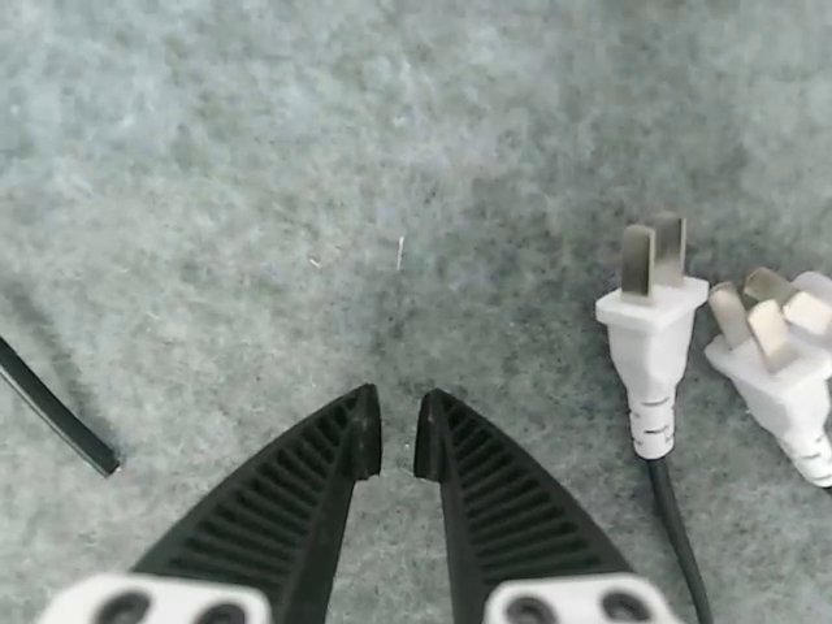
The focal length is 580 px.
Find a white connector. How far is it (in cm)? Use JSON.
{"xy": [645, 315], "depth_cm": 11.4}
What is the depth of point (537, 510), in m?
0.092
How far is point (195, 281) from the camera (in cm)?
12.4
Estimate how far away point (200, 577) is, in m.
0.078
